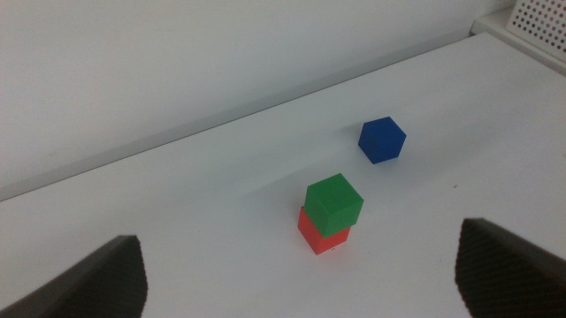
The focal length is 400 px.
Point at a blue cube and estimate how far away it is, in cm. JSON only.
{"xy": [382, 137], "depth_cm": 62.8}
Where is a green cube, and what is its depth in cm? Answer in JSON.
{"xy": [332, 201], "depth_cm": 46.9}
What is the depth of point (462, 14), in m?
0.888
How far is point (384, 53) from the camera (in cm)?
84.6
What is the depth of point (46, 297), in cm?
8.3
